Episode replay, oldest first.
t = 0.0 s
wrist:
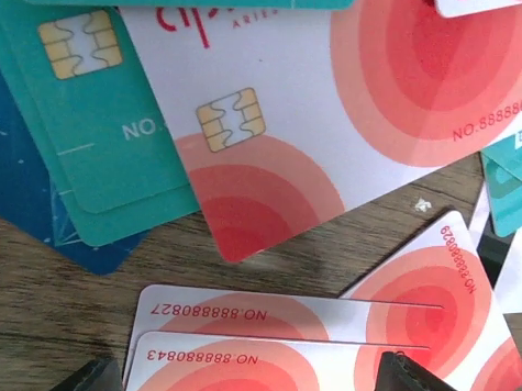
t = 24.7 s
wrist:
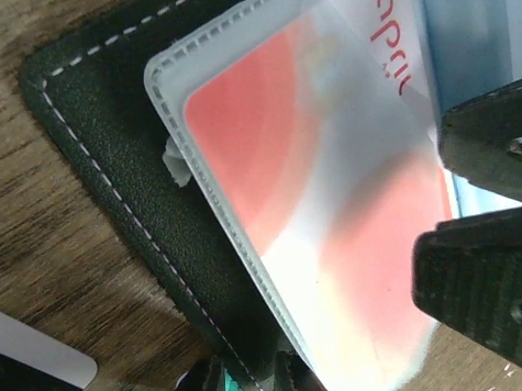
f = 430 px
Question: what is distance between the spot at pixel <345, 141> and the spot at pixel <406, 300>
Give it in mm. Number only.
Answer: 46

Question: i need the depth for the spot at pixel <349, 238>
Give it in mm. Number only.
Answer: 85

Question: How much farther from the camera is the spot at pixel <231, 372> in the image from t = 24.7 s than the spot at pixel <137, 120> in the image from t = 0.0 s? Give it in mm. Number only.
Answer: 23

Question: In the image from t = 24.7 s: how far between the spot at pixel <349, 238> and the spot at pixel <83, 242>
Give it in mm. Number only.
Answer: 49

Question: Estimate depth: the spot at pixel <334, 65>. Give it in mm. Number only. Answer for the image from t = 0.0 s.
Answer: 79

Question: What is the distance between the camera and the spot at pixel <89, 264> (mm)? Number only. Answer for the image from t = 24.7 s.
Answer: 74

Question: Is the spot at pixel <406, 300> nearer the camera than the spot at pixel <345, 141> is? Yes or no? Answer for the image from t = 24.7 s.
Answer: no

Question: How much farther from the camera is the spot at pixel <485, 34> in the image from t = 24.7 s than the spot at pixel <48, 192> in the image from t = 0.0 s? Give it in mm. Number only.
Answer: 22

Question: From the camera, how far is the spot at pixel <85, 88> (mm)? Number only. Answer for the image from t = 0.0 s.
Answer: 69

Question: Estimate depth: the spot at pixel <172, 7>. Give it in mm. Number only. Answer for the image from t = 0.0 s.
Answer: 67

